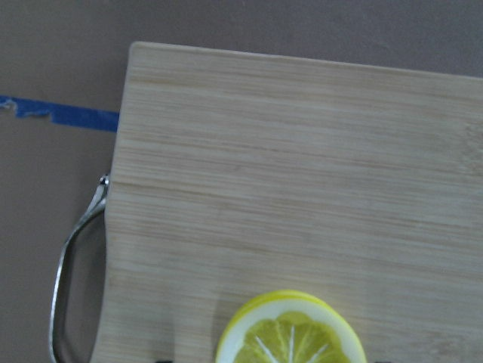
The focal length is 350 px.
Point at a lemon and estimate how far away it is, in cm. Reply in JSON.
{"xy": [284, 325], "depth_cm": 13.9}
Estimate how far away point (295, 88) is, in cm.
15.9
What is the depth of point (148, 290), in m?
0.157
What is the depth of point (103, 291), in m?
0.173
